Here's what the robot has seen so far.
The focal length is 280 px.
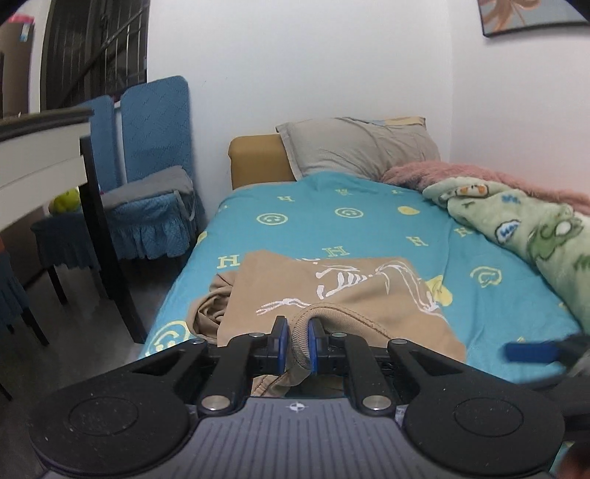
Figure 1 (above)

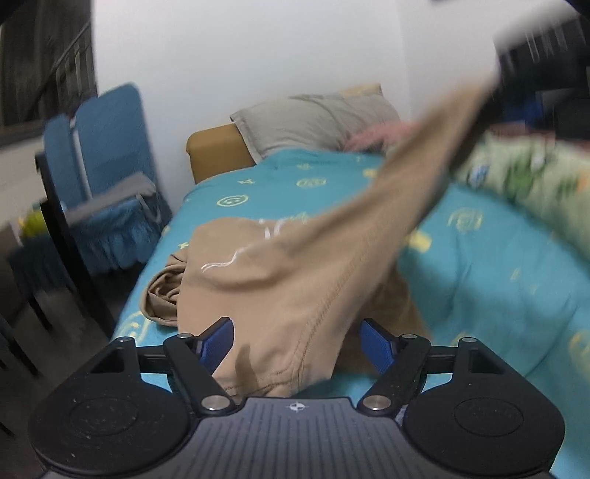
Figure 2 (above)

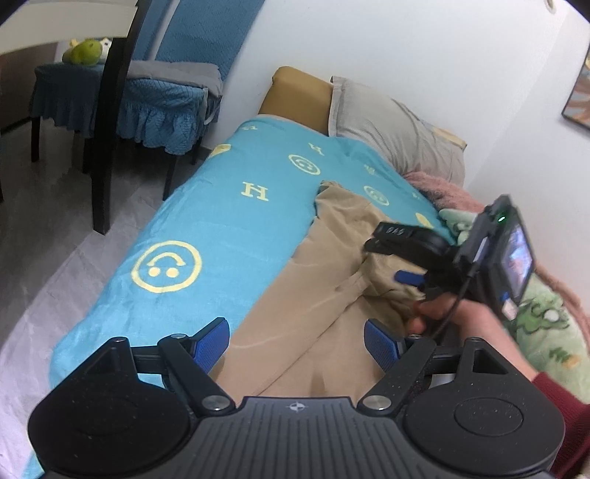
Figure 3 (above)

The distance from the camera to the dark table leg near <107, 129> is 47.2 cm.
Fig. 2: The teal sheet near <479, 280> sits 31.8 cm from the camera.
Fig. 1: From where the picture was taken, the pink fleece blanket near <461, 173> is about 71.8 cm away.
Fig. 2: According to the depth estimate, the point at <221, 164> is 100.0 cm from the camera.
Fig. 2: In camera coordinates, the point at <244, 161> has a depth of 99.8 cm.
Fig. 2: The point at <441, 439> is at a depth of 4.3 cm.
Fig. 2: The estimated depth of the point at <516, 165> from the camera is 43.5 cm.
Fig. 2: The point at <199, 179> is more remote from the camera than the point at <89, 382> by 97.1 cm.
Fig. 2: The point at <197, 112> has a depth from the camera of 102.0 cm.
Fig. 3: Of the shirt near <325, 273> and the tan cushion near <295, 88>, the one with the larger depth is the tan cushion.
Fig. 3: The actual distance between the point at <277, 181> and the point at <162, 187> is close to 67.6 cm.
